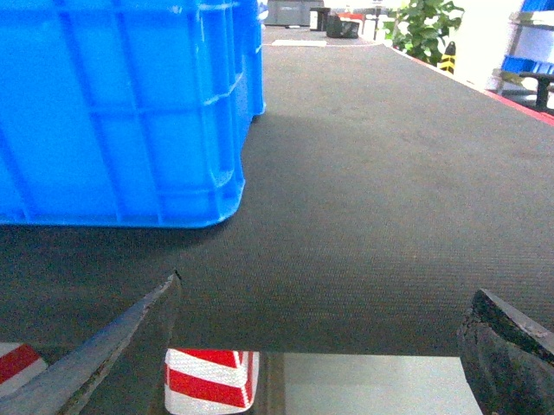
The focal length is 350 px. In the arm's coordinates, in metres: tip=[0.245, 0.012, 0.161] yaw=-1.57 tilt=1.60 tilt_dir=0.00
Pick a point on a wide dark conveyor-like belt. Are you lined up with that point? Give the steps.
Wide dark conveyor-like belt: at (381, 190)
Spot straight below the gripper: below the picture
Offset right in the picture ≈ 0.075 m
Offset up in the picture ≈ 0.204 m
Picture right, in the arm's axes = (cos(yaw), sin(yaw)) = (cos(-1.57), sin(-1.57)) = (0.001, -1.000)
Picture up, in the arm's axes = (-sin(yaw), cos(yaw)) = (1.000, 0.001)
Move = offset right × picture right + offset up × picture up = 0.075 × (0.001, -1.000) + 0.204 × (1.000, 0.001) = (0.204, -0.075) m
Goal = tip + move = (0.245, 0.012) + (0.204, -0.075) = (0.449, -0.063) m
Length of the move = √(0.204² + (-0.075)²) = 0.217 m
Lined up (within 0.02 m)? 0.217 ≥ 0.02, so no
